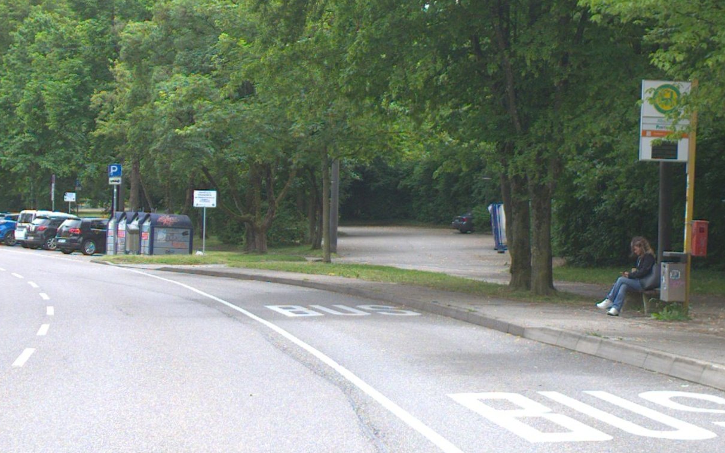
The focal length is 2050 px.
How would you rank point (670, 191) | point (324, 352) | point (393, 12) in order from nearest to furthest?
1. point (324, 352)
2. point (393, 12)
3. point (670, 191)

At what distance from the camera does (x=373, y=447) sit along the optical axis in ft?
44.9

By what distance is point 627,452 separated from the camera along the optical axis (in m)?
13.4

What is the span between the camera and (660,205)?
55.8m

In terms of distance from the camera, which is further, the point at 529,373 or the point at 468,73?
the point at 468,73

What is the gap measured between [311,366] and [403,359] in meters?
1.40

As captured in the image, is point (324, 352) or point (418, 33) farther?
point (418, 33)

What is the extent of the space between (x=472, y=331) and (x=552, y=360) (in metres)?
5.16

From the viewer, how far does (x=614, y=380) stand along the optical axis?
744 inches

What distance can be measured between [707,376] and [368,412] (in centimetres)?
427

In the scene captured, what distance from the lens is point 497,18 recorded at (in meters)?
36.6

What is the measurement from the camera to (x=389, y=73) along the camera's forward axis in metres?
43.3

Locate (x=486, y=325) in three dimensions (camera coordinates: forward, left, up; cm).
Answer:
(2822, -171, -135)

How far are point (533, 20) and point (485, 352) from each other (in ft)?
74.0

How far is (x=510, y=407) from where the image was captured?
54.0ft

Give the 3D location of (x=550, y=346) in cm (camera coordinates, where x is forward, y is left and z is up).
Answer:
(2376, -217, -138)

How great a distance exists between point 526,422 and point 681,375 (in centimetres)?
464

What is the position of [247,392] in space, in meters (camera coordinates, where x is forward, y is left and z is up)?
(17.62, 0.99, -1.42)

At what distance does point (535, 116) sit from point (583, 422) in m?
23.5

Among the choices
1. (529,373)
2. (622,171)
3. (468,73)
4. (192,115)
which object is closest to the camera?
(529,373)

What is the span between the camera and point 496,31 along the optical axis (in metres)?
40.9

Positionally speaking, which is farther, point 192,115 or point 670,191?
point 192,115

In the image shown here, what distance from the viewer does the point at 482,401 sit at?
1704cm
